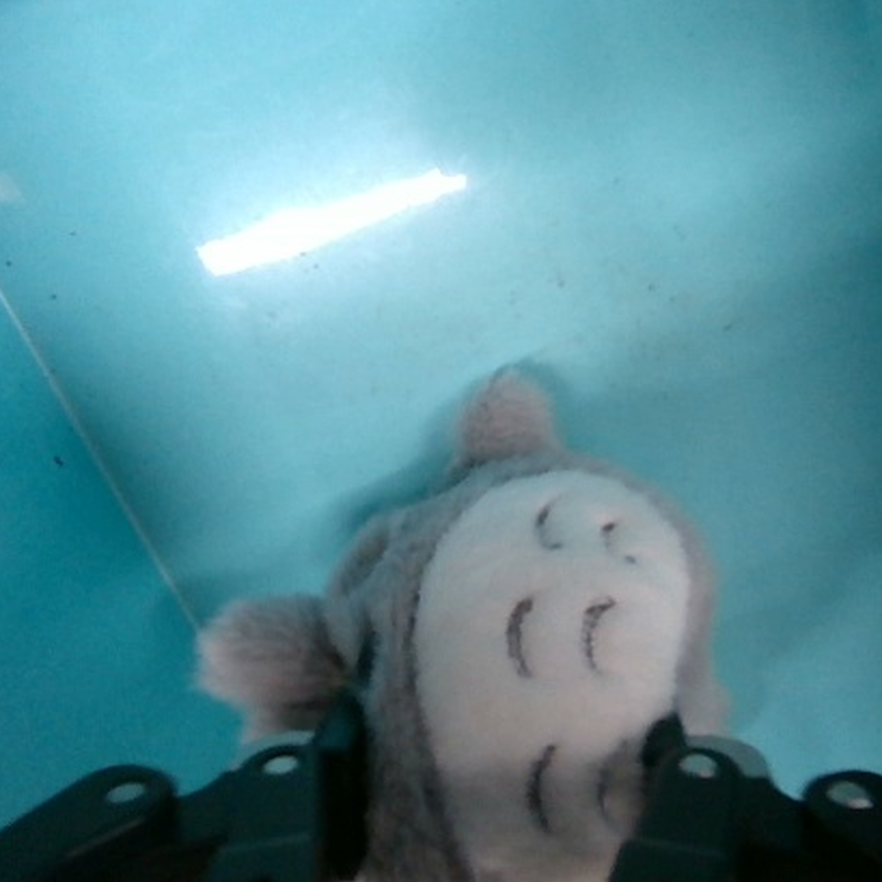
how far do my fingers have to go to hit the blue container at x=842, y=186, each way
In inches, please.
right by 2.6 inches, up by 4.2 inches, forward by 0.6 inches
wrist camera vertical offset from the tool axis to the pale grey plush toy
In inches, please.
up by 1.2 inches
